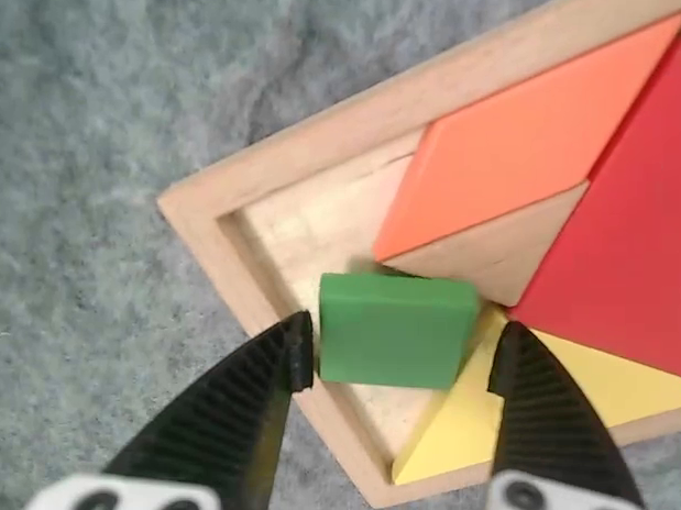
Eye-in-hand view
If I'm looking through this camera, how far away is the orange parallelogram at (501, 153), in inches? ~4.0 inches
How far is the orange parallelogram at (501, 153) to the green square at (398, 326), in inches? ~1.8 inches
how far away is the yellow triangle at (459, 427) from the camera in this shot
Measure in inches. ~5.5 inches
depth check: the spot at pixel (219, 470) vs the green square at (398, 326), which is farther The green square at (398, 326)
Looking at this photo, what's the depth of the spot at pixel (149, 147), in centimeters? ~11.7 centimeters
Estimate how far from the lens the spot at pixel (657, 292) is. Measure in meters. ~0.116 meters
